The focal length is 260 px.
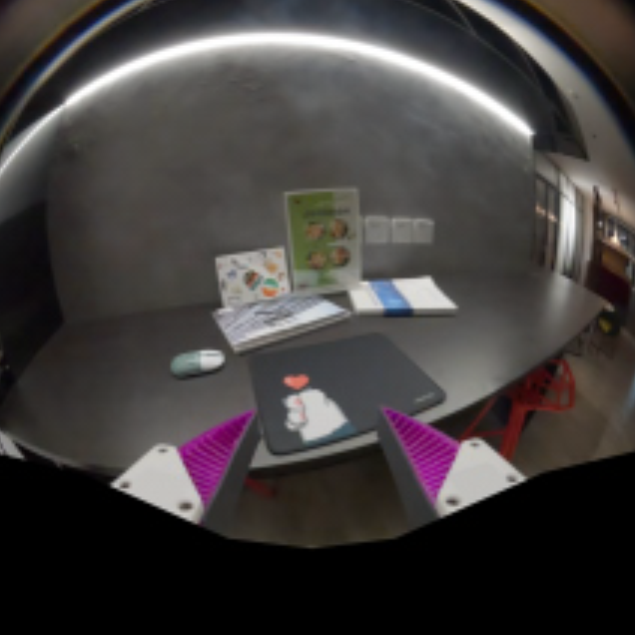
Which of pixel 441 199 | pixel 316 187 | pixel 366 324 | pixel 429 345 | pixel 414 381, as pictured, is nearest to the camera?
pixel 414 381

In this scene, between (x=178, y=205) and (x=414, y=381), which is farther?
(x=178, y=205)

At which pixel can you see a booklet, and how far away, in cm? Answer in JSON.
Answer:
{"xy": [286, 318], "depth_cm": 64.0}

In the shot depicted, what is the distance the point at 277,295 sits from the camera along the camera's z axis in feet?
2.598

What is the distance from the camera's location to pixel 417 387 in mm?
411

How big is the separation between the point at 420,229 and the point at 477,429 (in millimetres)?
1260

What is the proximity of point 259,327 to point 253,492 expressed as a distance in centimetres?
100.3

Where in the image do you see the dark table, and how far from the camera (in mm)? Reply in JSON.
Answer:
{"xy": [97, 381], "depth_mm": 389}

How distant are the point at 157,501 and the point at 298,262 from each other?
2.365 feet

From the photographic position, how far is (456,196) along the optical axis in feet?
2.850

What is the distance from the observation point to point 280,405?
1.262 ft

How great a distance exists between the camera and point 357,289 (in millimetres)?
791

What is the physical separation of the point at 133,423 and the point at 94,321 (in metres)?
0.603

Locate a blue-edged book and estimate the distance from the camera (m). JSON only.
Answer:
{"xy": [405, 295], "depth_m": 0.741}

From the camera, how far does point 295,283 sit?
766 millimetres

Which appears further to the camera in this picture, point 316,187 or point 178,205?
point 316,187

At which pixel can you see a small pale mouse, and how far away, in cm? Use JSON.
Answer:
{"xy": [193, 360], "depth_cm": 45.1}

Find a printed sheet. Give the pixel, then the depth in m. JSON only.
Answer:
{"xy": [256, 280], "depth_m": 0.759}

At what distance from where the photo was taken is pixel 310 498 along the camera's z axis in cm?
105.9

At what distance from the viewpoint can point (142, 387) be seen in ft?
1.308

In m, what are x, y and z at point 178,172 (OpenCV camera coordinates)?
(-0.407, -0.424, 0.600)

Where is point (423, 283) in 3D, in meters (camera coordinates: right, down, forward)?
(0.358, -0.114, 0.826)
